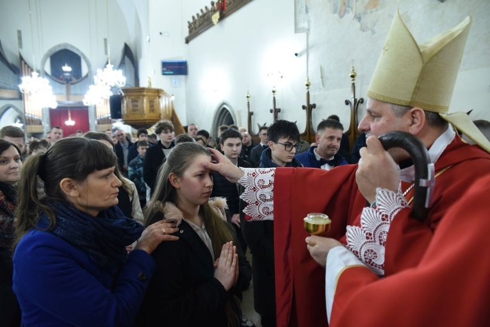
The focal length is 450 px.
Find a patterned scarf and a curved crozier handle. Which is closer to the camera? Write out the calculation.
Patterned scarf: pixel (95, 233), depth: about 147.3 cm
Curved crozier handle: pixel (420, 168), depth: about 116.2 cm
Depths: 116.2 < 147.3
Answer: curved crozier handle
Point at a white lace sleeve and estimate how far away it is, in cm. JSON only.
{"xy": [375, 229], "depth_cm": 127.9}
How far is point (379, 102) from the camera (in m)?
1.505
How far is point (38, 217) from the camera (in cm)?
145.7
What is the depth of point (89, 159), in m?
1.550
